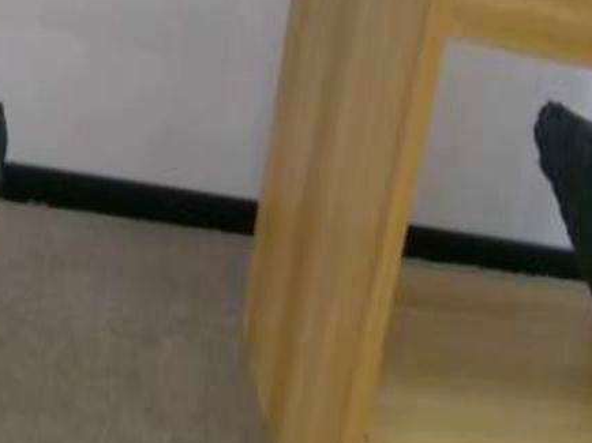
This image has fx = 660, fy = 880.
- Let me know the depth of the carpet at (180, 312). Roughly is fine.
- 935 millimeters
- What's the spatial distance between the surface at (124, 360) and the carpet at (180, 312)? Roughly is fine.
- 127 millimeters
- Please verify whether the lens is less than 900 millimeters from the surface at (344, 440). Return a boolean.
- True
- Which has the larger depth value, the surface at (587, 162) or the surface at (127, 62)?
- The surface at (127, 62)
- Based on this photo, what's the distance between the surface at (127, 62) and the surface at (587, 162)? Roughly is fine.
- 998 millimeters
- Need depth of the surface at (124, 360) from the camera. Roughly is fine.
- 823 millimeters
